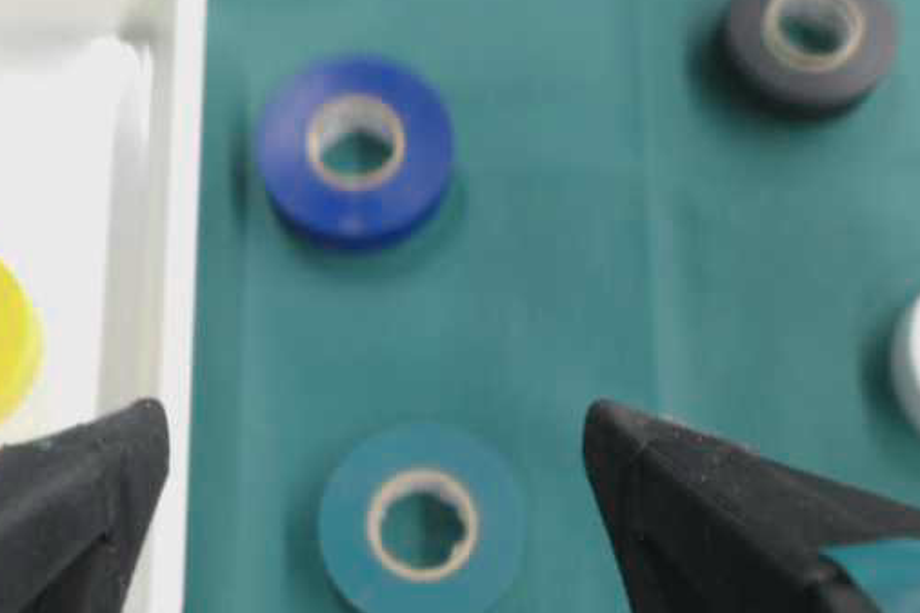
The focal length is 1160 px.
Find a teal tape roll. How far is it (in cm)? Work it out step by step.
Location: (411, 459)
Endpoints: (319, 527), (522, 527)
Apparent size = 522 − 319 = 203 px
Real size ≈ 7.0 cm
Depth = focal length × real size ÷ apparent size = 1160 × 7.0 ÷ 203 = 40.0 cm
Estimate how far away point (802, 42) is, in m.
0.46
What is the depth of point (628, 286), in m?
0.44
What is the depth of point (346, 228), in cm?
43.1
